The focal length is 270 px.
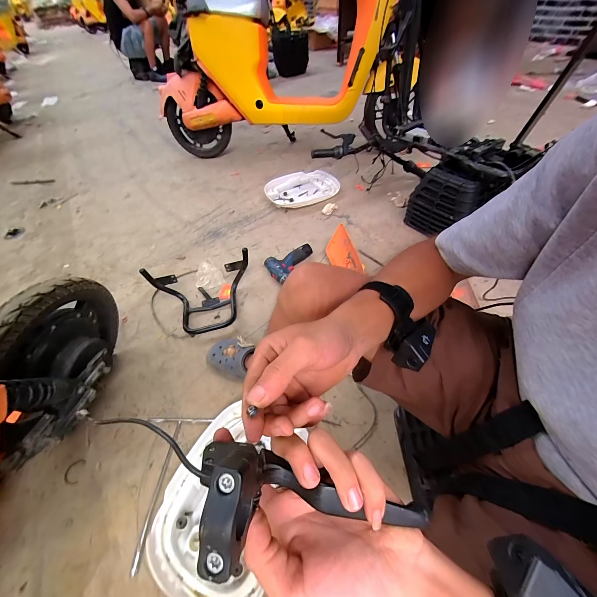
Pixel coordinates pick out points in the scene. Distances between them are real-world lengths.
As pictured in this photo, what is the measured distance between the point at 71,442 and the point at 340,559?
84.4cm

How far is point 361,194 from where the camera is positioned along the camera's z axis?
130.5cm

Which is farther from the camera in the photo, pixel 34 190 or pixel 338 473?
pixel 34 190

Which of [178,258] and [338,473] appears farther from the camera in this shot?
[178,258]

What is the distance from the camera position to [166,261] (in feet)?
3.477

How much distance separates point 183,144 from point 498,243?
1865mm

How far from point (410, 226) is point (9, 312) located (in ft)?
3.924

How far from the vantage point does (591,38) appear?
621mm

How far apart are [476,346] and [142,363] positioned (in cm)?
84.3

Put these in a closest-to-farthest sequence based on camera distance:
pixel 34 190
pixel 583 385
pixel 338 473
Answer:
pixel 338 473
pixel 583 385
pixel 34 190

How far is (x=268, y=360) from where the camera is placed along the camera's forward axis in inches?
8.72

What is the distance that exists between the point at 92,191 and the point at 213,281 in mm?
1129

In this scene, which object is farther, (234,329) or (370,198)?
(370,198)

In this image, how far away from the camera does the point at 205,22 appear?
45.21 inches

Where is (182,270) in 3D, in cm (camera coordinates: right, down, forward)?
(-45.2, -10.9, 103.1)

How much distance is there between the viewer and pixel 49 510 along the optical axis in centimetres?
58.6

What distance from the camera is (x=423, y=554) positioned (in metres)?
0.173

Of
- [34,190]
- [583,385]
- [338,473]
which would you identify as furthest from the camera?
[34,190]

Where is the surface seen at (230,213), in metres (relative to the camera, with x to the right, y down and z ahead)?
(-0.323, -0.401, 1.259)

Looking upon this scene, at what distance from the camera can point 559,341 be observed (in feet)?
0.788

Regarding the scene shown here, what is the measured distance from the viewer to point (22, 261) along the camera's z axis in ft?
3.748

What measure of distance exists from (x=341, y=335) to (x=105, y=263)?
3.834 ft

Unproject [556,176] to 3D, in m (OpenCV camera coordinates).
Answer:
(0.213, -0.101, 0.219)
